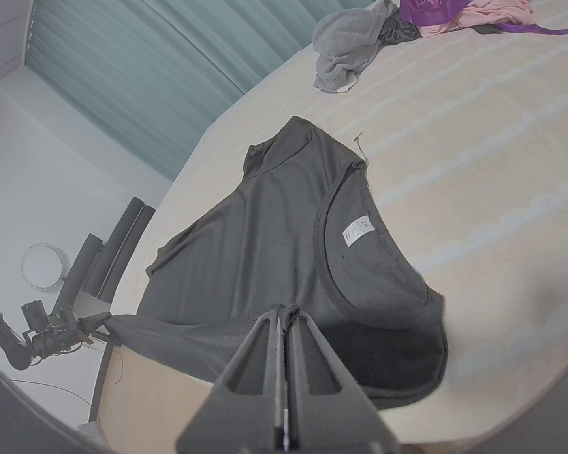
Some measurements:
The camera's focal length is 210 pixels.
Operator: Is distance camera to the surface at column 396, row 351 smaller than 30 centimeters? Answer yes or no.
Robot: yes
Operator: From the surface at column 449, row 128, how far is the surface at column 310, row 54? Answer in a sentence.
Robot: It's about 84.2 centimeters.
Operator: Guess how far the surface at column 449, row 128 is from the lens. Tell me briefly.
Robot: 17.5 centimeters from the camera.
